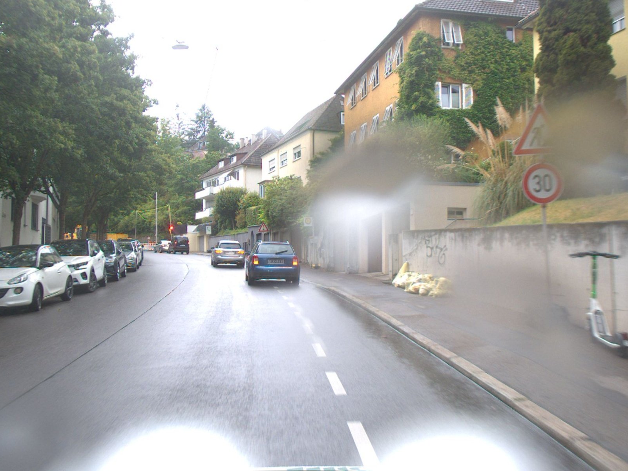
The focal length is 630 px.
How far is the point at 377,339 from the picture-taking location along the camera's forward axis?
9.65 meters

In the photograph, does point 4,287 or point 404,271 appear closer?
point 4,287

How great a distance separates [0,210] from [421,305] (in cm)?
2428

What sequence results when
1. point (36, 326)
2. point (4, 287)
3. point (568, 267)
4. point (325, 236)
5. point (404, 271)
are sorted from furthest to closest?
point (325, 236) > point (404, 271) > point (4, 287) > point (36, 326) > point (568, 267)

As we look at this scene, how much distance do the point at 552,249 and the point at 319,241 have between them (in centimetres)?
2365

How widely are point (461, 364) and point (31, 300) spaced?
10287 mm

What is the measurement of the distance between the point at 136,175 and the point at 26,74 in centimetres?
2070

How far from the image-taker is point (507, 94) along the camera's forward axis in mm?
34374

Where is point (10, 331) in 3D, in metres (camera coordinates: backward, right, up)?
(-11.02, -5.32, -1.60)

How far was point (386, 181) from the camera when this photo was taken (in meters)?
28.0

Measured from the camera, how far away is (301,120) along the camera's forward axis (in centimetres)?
7089

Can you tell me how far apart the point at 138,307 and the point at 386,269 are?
40.8 feet

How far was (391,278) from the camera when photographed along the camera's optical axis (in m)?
21.0

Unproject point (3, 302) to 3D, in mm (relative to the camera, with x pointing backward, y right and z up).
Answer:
(-13576, -6703, -1375)

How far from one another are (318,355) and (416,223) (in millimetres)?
13597

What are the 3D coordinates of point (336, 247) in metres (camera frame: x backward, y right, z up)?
(-31.65, 1.14, -0.55)

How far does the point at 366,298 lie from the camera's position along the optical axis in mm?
15087

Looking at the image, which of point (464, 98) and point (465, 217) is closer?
point (465, 217)

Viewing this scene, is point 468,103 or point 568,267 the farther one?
point 468,103

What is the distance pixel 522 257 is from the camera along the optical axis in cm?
1159

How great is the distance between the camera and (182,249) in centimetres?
6778

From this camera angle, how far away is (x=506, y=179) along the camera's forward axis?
18.8m

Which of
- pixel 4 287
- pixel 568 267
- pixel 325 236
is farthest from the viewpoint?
pixel 325 236
